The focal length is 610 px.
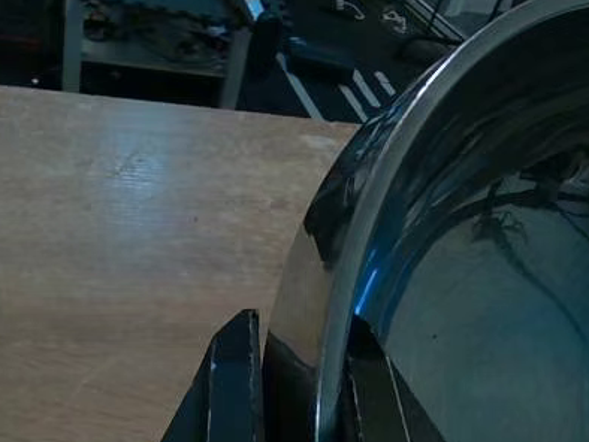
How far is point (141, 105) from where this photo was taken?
0.374 m

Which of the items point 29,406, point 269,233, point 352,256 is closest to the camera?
point 352,256

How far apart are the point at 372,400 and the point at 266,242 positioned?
0.227 metres

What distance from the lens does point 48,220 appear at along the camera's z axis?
26.8cm

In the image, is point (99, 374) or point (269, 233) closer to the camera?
point (99, 374)

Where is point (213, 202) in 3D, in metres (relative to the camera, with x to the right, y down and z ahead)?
(-0.042, -0.009, 0.314)

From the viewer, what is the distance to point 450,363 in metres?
0.128

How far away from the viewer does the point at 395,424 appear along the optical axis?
0.237 feet

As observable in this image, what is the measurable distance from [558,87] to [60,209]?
22.3 cm

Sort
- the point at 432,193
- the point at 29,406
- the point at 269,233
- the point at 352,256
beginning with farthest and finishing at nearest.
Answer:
1. the point at 269,233
2. the point at 29,406
3. the point at 432,193
4. the point at 352,256

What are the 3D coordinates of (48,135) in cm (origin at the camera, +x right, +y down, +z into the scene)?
(-13.2, -4.6, 32.1)

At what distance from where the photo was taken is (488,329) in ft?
0.434

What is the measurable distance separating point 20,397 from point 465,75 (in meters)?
0.177

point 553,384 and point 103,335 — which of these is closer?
point 553,384

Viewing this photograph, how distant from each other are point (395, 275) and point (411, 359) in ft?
0.057

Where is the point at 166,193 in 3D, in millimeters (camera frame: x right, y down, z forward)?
(-65, -14, 310)

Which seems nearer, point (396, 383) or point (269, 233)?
point (396, 383)

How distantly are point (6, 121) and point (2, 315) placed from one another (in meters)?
0.141

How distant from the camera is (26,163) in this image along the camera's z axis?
0.973 feet

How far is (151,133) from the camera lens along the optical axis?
35.2 cm

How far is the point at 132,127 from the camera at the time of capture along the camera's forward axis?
0.350m

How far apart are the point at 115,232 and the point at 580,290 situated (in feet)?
0.648

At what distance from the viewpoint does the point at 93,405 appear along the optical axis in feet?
0.667
